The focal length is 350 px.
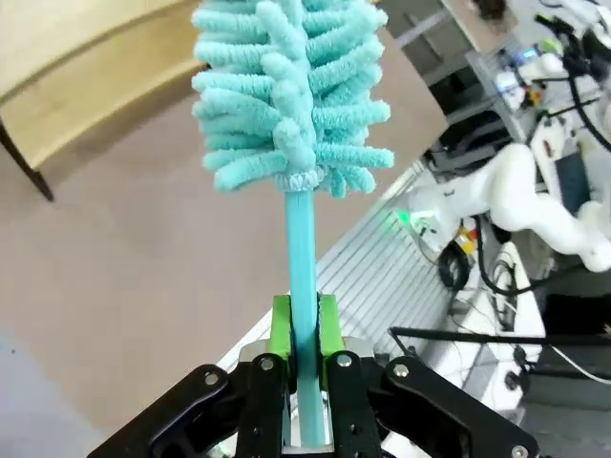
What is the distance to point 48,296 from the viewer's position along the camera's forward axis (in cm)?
44.7

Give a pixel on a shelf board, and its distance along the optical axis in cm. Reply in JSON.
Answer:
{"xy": [87, 86], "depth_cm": 37.0}

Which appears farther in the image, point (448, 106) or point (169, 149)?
point (448, 106)

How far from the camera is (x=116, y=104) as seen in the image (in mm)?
389

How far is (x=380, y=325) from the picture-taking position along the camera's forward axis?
0.947 m

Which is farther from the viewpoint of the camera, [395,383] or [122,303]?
[122,303]

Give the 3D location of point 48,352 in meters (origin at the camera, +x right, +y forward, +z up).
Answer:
(-0.423, 0.432, -0.194)

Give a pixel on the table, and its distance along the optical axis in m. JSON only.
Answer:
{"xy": [144, 287], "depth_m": 0.533}

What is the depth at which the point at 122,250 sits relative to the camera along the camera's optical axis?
0.521 m

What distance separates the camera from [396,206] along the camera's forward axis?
103.3 centimetres

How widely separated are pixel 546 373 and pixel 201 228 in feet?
4.808

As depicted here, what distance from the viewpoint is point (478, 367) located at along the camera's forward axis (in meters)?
0.995

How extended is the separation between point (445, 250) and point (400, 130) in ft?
1.501

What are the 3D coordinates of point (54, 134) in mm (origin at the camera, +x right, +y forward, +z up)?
(-319, 345, 127)

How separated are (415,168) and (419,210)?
0.175m

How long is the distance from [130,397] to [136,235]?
0.918ft

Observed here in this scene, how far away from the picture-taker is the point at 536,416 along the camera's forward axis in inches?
82.08

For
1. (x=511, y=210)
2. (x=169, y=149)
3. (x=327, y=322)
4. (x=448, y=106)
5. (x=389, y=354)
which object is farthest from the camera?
(x=448, y=106)

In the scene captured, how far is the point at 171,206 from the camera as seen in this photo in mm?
572
